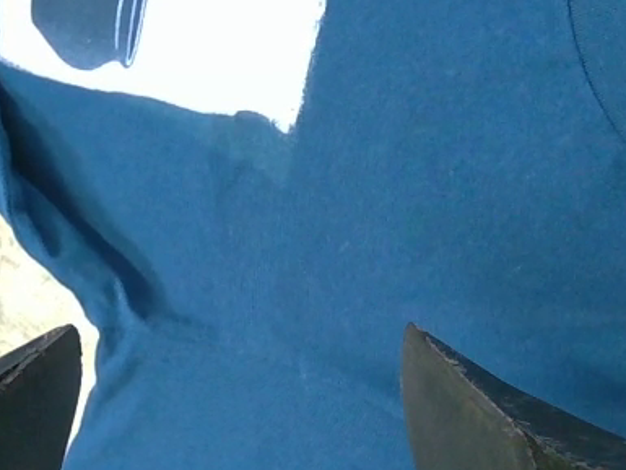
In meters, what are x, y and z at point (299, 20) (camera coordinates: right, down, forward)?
(-0.005, -0.082, 0.249)

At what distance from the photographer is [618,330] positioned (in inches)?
7.96

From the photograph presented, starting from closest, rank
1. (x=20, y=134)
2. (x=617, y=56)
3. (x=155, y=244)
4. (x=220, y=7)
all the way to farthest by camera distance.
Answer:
(x=617, y=56), (x=220, y=7), (x=155, y=244), (x=20, y=134)

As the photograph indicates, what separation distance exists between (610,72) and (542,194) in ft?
0.13

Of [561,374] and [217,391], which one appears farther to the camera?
[217,391]

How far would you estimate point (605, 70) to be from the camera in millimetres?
199

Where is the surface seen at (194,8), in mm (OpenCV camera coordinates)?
(-51, -96, 271)

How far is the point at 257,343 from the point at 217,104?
101mm

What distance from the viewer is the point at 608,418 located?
20.5 cm

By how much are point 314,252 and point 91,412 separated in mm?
147

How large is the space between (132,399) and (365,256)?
0.450 feet

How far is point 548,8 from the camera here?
0.680ft

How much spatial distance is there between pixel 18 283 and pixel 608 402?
0.29 m

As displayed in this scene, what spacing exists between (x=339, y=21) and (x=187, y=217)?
102 millimetres

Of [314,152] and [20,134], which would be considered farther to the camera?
[20,134]

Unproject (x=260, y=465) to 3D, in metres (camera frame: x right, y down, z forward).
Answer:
(-0.022, 0.098, 0.267)

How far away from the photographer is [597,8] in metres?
0.20

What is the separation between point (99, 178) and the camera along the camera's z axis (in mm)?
299

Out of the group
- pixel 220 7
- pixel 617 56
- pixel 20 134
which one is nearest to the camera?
pixel 617 56

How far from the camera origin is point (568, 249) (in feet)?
0.68

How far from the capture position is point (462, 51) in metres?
0.22

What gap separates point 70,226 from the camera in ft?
1.01

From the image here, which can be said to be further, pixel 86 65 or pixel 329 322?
pixel 86 65
